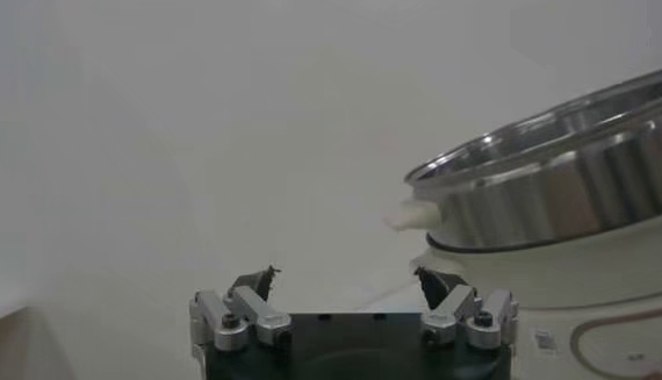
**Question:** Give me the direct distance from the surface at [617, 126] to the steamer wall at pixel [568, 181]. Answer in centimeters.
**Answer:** 5 centimeters

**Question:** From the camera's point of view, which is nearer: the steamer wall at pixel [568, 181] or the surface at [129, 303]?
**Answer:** the steamer wall at pixel [568, 181]

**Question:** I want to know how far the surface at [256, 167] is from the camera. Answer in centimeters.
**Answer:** 65 centimeters

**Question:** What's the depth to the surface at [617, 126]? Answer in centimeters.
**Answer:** 25 centimeters

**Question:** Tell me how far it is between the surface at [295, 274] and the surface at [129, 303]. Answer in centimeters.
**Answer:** 29 centimeters

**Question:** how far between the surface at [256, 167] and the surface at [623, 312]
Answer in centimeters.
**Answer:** 53 centimeters

